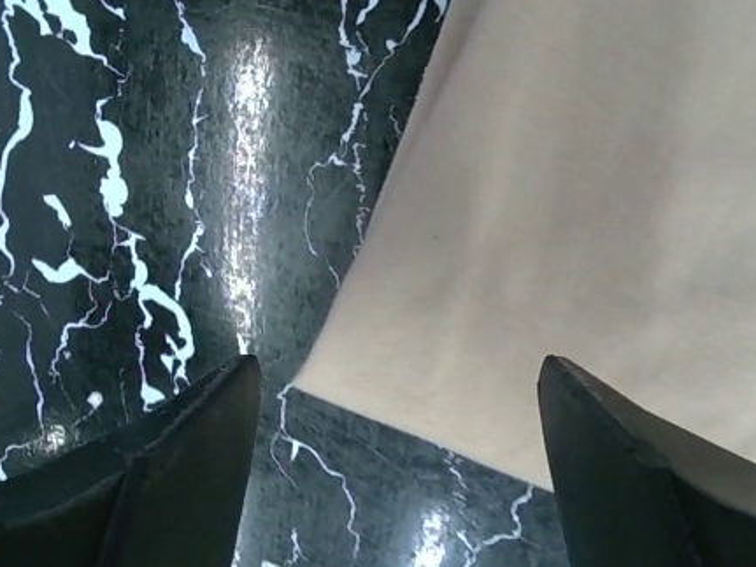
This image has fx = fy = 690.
How far am I from the tan cloth located at (676, 171), measured at the fingertips (cm)?
7.7
